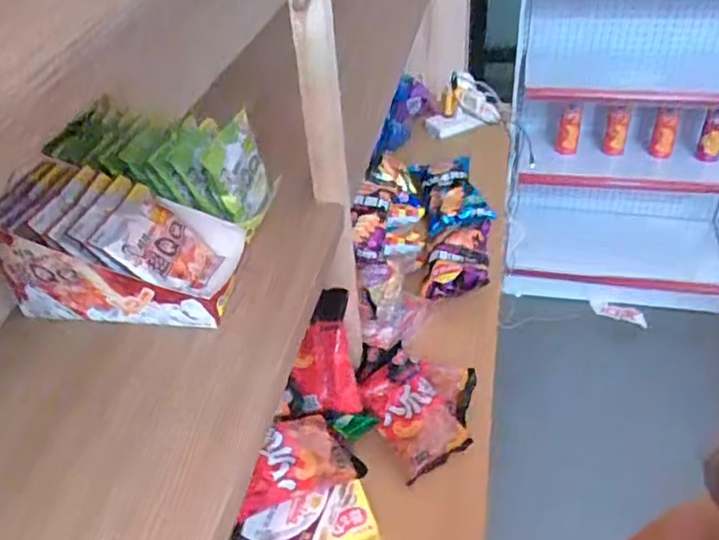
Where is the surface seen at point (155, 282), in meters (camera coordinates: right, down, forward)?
(-0.192, 0.012, 0.609)

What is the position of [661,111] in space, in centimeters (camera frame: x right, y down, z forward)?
(92.7, -48.7, 193.3)

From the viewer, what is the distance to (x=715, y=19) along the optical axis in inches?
70.36

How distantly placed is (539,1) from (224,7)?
1472 mm

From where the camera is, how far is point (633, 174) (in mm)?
2120

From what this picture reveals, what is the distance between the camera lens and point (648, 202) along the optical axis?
2305 mm

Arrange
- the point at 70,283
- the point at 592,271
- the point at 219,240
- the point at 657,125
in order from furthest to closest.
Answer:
the point at 592,271, the point at 657,125, the point at 219,240, the point at 70,283

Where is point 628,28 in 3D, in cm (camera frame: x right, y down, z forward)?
(81.8, -73.1, 191.5)

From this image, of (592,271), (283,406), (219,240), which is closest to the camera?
(219,240)

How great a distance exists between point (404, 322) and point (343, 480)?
1.148 feet

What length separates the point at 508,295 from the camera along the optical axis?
7.531 feet

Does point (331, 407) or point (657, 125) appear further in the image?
point (657, 125)

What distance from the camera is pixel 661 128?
2.012 metres

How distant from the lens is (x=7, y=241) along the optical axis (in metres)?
0.586

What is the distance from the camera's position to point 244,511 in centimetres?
68.9

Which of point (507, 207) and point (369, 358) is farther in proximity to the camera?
point (507, 207)

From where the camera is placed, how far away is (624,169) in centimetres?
213.1

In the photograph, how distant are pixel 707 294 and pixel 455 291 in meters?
1.423

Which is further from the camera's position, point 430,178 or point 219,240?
point 430,178

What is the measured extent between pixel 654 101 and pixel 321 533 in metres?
1.662

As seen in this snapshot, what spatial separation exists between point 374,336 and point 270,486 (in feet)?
1.185

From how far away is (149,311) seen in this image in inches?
24.38

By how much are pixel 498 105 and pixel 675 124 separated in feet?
2.157
